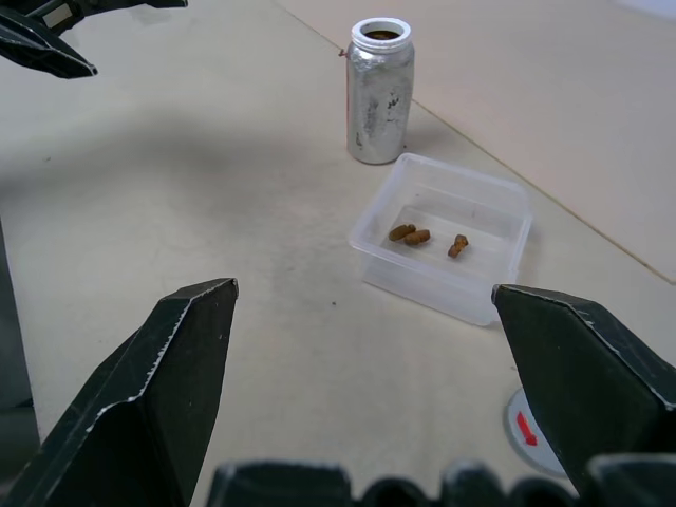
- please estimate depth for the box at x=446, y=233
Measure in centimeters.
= 32.0
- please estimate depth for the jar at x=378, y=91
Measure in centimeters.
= 32.7
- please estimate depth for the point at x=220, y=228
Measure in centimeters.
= 32.9
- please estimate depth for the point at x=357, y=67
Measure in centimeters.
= 32.3
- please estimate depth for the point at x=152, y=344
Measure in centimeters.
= 6.6
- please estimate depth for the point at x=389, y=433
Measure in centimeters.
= 23.0
